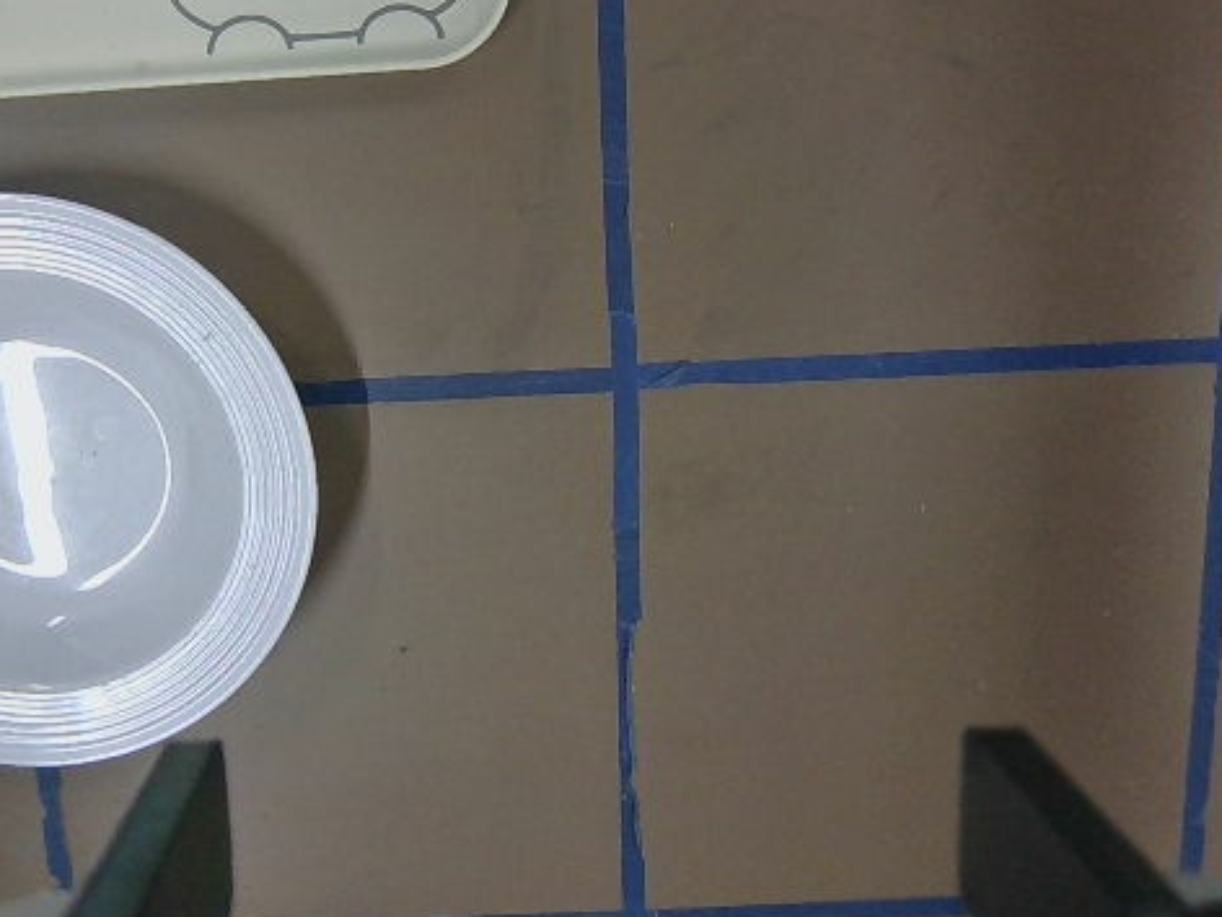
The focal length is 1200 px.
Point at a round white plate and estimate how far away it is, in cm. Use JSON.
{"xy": [16, 457], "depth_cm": 47.3}
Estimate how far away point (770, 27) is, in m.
0.446
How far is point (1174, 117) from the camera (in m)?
0.452
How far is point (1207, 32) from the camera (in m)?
0.446
